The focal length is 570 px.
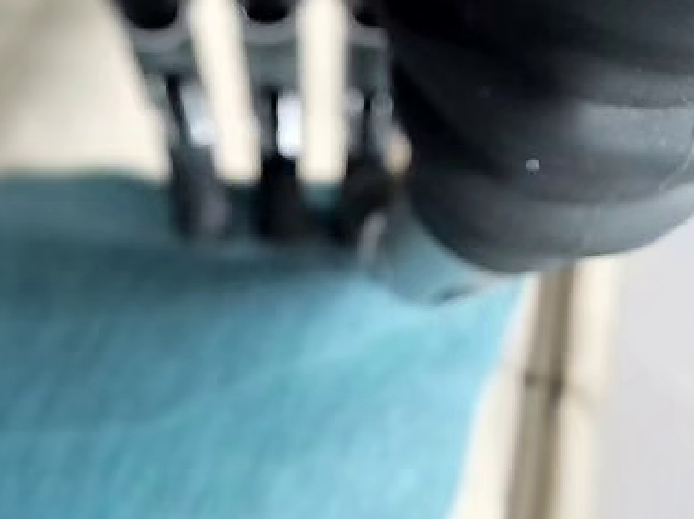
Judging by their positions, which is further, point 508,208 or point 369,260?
point 369,260

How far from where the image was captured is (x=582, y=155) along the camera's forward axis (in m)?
0.069

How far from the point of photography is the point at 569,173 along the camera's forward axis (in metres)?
0.072

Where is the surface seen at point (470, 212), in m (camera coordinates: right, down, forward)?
(0.018, -0.007, 0.085)

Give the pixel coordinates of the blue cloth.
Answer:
[116,426]

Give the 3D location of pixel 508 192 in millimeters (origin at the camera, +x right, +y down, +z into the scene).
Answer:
(22, -9, 79)

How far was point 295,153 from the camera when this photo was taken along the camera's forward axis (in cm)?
14.4

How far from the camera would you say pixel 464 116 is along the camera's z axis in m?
0.074

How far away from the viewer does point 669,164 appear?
2.75 inches

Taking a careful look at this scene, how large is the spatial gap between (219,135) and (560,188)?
0.349 ft

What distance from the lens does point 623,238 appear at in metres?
0.085

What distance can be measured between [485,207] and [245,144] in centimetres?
9.6

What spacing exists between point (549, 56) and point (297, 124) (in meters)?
0.080

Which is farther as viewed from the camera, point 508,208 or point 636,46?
point 508,208

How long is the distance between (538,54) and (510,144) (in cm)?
1.2

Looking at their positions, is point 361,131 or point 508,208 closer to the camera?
point 508,208

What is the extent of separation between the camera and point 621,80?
0.204ft

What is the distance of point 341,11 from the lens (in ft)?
0.365
